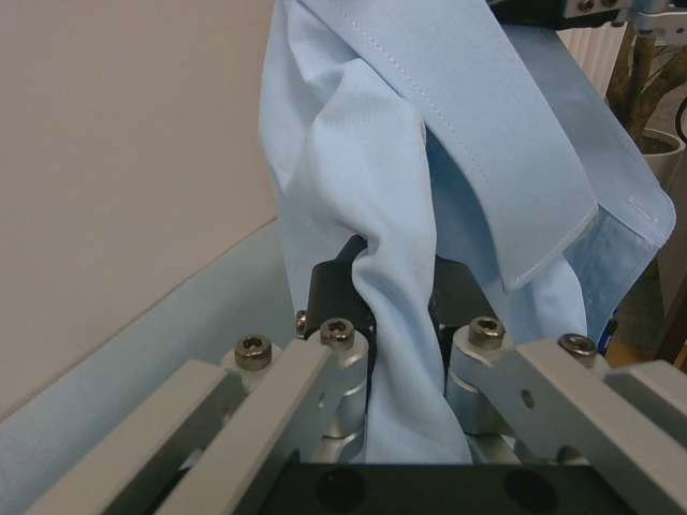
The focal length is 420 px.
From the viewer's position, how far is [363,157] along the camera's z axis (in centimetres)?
16.2

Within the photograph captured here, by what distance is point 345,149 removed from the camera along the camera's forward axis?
6.44 inches

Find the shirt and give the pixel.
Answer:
(483, 141)

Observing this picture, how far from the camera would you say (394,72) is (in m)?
0.165
